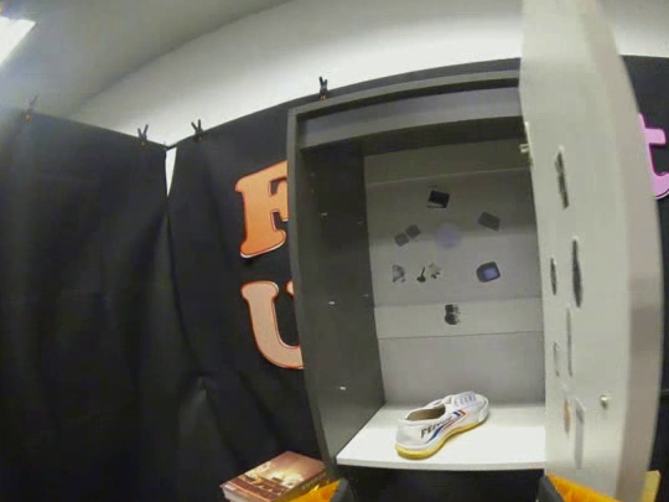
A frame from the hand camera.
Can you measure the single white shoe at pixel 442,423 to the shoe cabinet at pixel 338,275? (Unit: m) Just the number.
0.3
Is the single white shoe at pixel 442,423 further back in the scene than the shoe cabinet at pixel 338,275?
No.
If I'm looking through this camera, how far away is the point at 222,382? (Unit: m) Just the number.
1.3
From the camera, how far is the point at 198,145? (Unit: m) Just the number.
1.5
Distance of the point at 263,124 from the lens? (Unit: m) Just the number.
1.4
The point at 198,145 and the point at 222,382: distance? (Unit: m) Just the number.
1.0
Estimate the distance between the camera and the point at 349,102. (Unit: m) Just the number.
0.6
